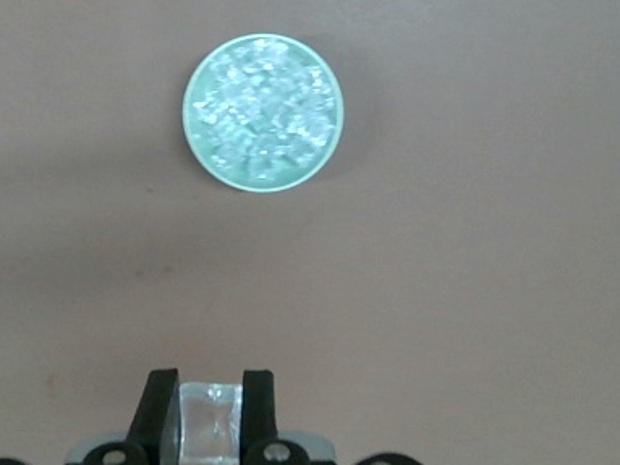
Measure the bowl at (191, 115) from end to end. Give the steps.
True size ≈ 13.8 cm
Edges: (182, 113), (343, 113)
Size in pixels = 343 - 182 = 161 px
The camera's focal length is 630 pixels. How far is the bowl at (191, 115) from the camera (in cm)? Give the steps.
Depth = focal length · true size / size in pixels = 630 · 13.8 / 161 = 54.0 cm
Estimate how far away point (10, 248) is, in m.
0.614
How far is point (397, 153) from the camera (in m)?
0.588
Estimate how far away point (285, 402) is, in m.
0.638
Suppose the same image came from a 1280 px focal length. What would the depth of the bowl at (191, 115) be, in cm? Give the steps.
Depth = focal length · true size / size in pixels = 1280 · 13.8 / 161 = 109.7 cm
